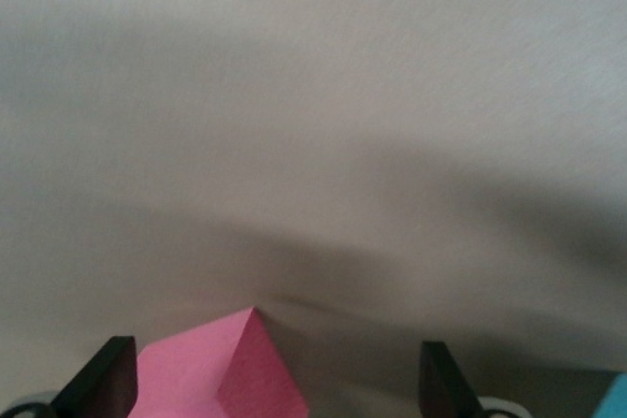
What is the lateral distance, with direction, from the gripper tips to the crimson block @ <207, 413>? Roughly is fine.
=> 1 in left.
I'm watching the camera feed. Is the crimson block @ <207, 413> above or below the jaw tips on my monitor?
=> Below.
